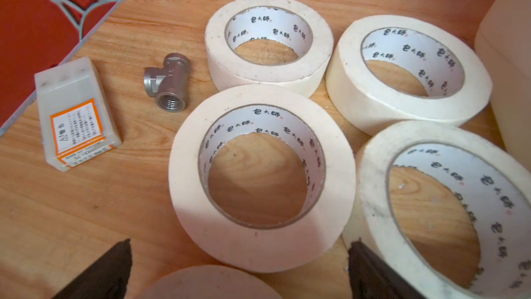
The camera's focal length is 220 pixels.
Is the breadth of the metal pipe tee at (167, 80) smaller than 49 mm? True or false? True
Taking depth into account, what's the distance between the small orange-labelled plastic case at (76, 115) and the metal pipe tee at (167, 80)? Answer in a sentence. As the crow flies, the small orange-labelled plastic case at (76, 115) to the metal pipe tee at (167, 80) is 77 mm.
